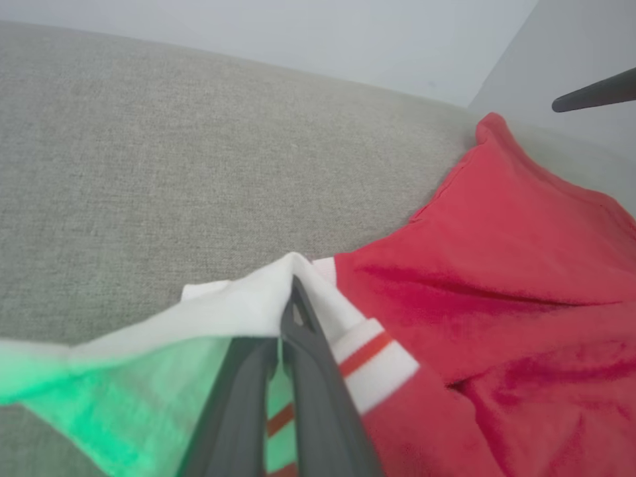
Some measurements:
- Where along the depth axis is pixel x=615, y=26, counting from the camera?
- 666 mm
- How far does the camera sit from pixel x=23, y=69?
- 184 mm
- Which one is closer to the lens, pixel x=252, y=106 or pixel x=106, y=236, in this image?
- pixel x=106, y=236
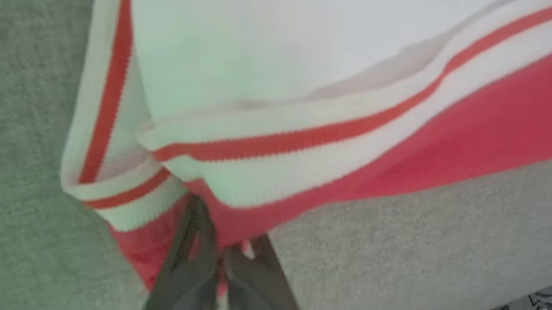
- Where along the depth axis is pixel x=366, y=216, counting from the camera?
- 137 mm
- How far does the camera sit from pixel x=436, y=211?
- 148 mm
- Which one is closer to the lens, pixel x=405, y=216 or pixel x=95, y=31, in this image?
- pixel x=95, y=31
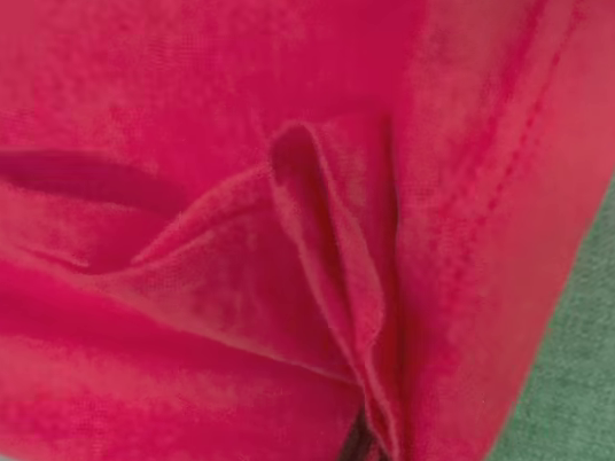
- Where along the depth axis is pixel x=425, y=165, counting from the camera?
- 82 mm
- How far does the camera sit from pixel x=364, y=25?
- 85 mm
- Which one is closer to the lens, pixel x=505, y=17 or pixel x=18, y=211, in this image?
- pixel x=505, y=17
